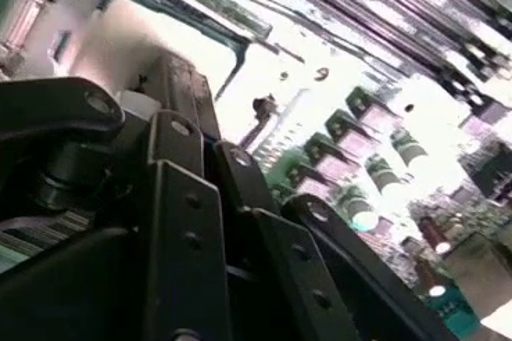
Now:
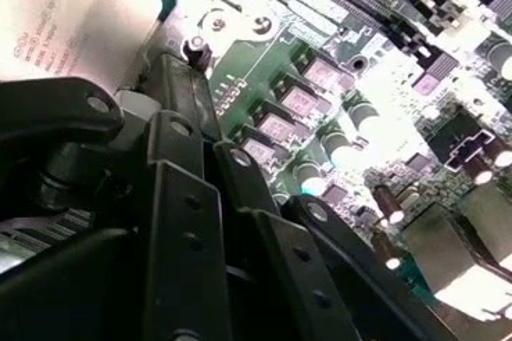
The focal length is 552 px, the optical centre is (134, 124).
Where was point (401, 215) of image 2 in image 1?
[446, 246]
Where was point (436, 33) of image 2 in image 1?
[484, 81]
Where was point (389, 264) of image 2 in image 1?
[433, 291]
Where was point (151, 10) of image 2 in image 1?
[224, 65]
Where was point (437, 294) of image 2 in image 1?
[483, 320]
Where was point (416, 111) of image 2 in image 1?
[462, 149]
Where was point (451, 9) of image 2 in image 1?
[500, 60]
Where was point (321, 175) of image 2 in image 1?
[371, 209]
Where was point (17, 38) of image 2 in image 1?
hidden
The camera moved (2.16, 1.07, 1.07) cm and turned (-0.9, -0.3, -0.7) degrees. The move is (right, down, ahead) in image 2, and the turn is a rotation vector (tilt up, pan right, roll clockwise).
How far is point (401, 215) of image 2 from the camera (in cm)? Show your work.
In image 1: (446, 246)
Lens distortion: small
Without the rotation = (446, 246) rotated by (0.9, 0.3, 0.7) degrees = (447, 241)
Shift in x = 447 - 401 = 46 px
Pixels from centre = 447 - 134 = 313 px
Depth = (focal length × move right - pixels from centre × move ahead) / shift = (552 × 2.16 - 313 × 1.07) / 46 = (1192.32 - 334.91) / 46 = 857.41 / 46 = 18.6 cm
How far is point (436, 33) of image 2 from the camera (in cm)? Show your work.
In image 1: (484, 81)
Lens distortion: too large to triangulate
Depth by eye ≈ 14.2 cm
